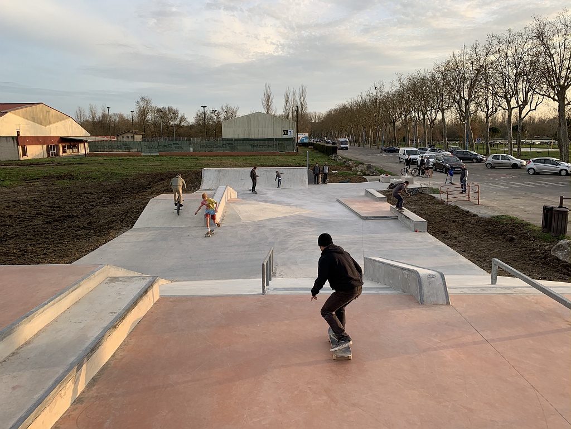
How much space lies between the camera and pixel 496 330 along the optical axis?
473 centimetres

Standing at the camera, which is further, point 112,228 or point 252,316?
point 112,228

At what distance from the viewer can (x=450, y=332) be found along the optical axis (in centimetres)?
470

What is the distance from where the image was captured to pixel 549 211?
11336 mm

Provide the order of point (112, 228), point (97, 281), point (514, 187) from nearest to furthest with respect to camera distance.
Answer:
1. point (97, 281)
2. point (112, 228)
3. point (514, 187)

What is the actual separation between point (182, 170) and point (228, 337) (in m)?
29.6

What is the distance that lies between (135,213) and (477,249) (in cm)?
1324

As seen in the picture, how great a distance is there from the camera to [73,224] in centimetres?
1588

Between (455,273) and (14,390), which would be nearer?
(14,390)

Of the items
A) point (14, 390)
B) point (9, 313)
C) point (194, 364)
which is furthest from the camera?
point (9, 313)

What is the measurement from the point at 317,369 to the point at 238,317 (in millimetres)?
1558

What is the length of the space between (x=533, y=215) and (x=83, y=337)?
1526 centimetres

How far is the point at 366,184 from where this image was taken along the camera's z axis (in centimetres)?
2534

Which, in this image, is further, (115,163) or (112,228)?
(115,163)

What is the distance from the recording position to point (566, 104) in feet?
111

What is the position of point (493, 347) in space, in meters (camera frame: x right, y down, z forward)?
(2.32, 1.47, 4.36)

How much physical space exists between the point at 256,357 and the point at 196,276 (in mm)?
5410

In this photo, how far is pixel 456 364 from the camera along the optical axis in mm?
4031

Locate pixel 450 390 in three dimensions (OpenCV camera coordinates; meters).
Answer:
(1.53, 1.63, 3.63)

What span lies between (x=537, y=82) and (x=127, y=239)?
4016 cm

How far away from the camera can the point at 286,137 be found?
6166cm

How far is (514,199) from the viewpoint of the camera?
18031mm

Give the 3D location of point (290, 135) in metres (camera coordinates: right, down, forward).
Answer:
(0.75, -12.54, 62.22)
